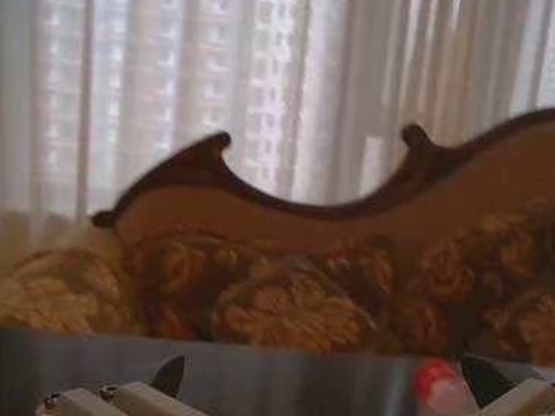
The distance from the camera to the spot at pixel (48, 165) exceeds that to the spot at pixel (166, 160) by 0.55 m.
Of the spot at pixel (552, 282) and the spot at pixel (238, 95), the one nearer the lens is the spot at pixel (552, 282).
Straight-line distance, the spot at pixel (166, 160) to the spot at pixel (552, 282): 1.06 m.
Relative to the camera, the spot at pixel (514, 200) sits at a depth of 1.62 m.
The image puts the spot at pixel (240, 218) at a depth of 1.65 m.
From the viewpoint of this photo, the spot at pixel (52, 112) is 2.18 m away.
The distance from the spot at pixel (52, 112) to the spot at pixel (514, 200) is 1.59 m.
